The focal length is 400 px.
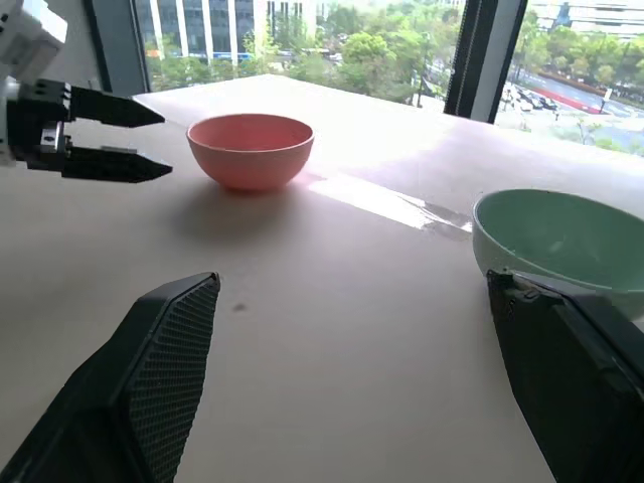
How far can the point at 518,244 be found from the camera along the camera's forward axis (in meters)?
0.321

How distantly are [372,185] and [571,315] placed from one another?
40.6cm

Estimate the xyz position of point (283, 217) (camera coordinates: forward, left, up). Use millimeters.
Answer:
(388, 32, 23)

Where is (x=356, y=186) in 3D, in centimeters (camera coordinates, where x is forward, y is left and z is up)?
(46.2, -4.7, 6.4)

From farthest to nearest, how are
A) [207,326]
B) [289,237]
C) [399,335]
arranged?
[289,237]
[399,335]
[207,326]

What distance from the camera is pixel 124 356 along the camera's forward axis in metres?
0.063

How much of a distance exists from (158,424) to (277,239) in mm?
289

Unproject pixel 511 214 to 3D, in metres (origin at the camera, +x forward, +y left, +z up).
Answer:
(0.322, -0.159, 0.022)

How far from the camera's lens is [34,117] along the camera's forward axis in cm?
26.2

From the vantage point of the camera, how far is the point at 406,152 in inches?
22.61

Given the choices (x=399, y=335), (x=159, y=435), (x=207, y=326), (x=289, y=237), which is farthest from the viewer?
(x=289, y=237)

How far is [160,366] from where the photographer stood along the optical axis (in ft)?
0.223

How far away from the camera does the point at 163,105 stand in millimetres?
700

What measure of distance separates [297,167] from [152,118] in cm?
15.0

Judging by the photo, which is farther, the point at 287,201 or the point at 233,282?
the point at 287,201

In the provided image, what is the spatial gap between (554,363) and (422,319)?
8.05 inches

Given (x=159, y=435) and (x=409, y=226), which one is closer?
(x=159, y=435)

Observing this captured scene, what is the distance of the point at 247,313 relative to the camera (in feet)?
0.880

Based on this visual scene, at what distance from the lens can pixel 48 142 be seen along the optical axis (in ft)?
0.866

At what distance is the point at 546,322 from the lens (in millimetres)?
74

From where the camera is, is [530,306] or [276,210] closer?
[530,306]

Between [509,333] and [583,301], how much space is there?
0.75 inches

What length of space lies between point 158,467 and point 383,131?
0.647m
